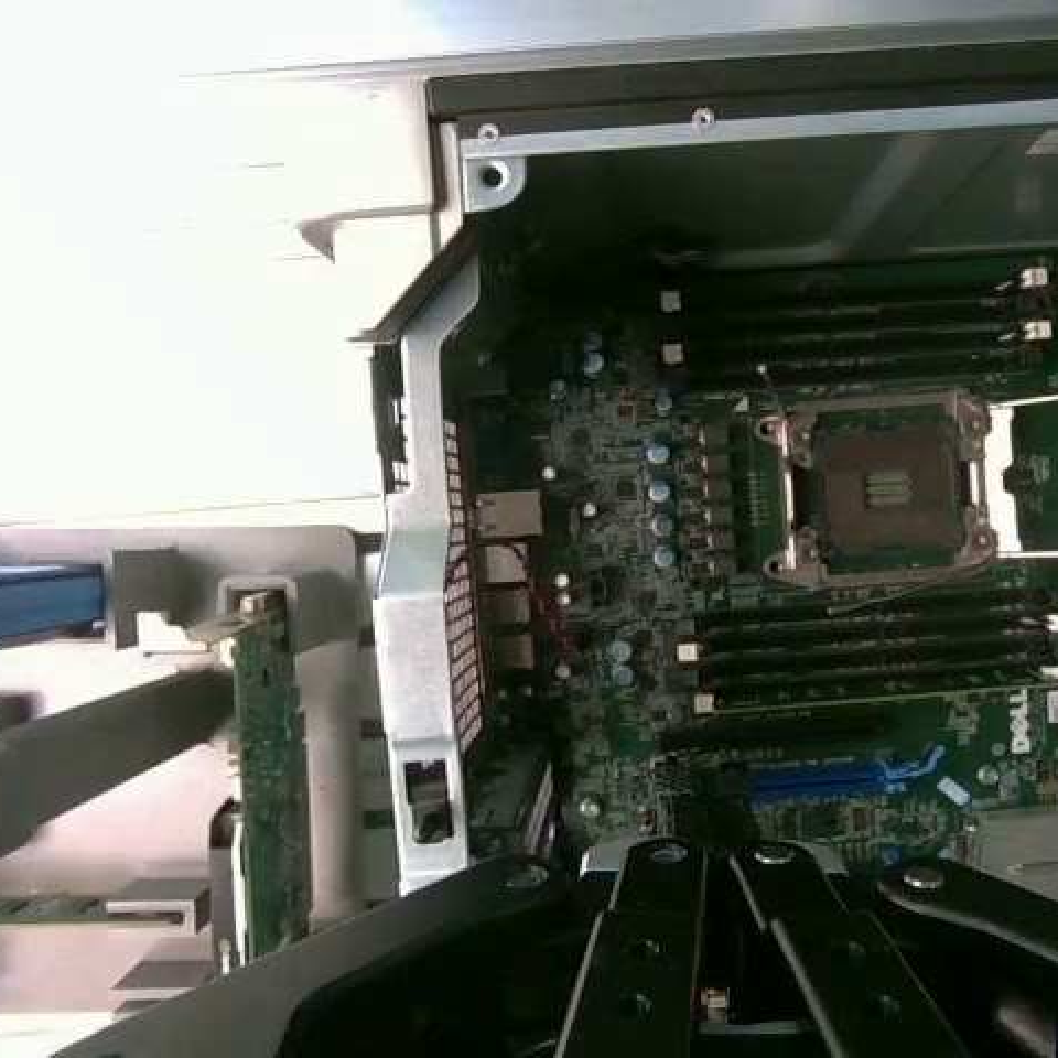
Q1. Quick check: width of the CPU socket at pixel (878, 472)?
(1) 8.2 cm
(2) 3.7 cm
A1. 1

